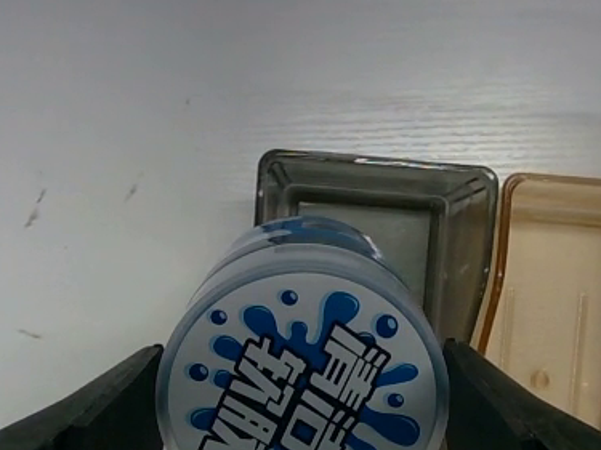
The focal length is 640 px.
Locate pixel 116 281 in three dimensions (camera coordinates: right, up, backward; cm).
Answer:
(-8.0, -2.5, -27.7)

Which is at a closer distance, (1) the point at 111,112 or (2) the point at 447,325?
(2) the point at 447,325

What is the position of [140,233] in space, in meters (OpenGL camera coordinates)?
(-0.069, -0.004, -0.278)

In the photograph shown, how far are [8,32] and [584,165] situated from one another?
257mm

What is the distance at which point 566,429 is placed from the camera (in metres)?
0.09

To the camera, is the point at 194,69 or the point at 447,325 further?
the point at 194,69

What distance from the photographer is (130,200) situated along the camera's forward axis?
279mm

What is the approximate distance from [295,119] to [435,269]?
8.9cm

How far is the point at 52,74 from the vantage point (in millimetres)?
284

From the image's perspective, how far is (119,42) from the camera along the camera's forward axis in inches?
11.18

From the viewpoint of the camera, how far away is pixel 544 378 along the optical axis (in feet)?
0.88

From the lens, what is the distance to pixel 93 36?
0.28 m

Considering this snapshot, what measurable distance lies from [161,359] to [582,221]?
20.8 centimetres

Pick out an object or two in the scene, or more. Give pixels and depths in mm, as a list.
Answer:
- desk [7,80]: 284 mm
- dark grey tray [366,168]: 210 mm

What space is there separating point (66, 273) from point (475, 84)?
19.6cm

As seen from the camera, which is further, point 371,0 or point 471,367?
point 371,0

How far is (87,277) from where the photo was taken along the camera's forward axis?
277 millimetres

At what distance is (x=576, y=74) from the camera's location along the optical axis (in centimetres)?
27.8
